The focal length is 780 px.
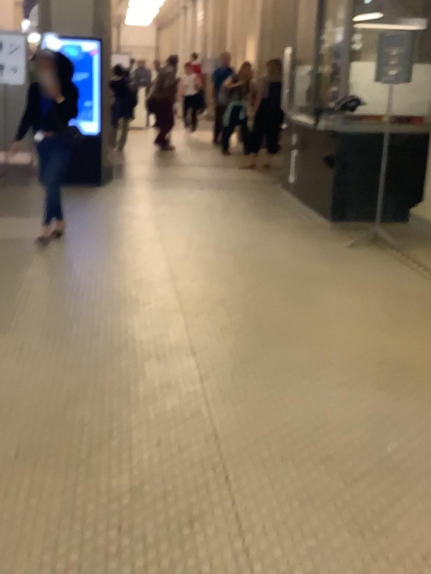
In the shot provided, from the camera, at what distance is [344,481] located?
290 centimetres

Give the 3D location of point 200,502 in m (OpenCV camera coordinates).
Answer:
(-0.05, 0.75, 2.71)

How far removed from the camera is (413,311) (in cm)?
493

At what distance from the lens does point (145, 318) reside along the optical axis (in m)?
4.52

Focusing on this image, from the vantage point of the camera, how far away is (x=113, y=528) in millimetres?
2532

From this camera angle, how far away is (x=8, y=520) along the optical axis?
8.31ft

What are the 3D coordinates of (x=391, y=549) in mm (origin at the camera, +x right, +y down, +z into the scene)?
(556, 830, 2494)

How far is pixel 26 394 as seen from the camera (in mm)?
3492

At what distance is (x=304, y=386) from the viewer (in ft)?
12.3

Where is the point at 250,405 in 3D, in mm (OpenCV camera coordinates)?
(158, 532, 3507)

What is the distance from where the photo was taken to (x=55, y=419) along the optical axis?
3.26 metres

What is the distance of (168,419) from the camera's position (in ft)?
10.9
